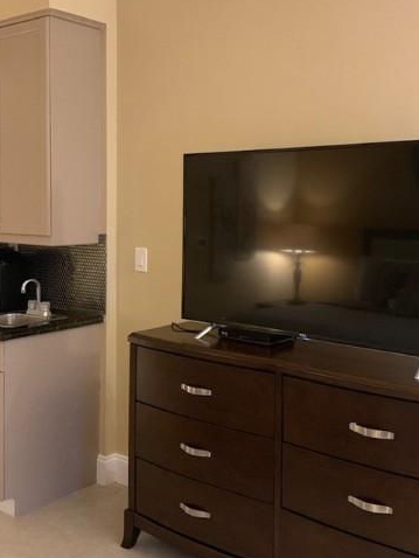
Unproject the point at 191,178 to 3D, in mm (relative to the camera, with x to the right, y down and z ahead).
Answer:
(-74, -429, 2929)

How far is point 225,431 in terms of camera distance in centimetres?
263

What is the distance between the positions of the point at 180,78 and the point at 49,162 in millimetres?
743

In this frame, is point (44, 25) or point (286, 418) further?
point (44, 25)

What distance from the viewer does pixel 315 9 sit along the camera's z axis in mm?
2806

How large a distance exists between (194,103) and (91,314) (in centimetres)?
122

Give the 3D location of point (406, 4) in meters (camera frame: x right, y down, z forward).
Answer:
(0.74, -1.03, 2.56)

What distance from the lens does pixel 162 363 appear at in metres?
2.80

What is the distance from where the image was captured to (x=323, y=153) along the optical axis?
2.49m

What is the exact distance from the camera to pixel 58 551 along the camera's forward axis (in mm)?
3005

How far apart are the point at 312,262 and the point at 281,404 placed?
52cm

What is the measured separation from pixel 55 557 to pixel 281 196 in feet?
5.80

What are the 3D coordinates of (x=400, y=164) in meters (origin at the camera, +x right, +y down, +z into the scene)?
(0.64, -0.38, 2.31)

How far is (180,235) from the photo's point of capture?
10.9 feet

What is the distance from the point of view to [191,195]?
116 inches

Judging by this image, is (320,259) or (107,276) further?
(107,276)

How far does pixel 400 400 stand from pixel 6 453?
6.31 ft

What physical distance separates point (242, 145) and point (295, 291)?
0.82 meters

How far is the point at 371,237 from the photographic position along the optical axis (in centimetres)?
239

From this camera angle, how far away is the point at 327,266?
2518mm

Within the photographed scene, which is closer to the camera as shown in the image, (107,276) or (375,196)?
(375,196)
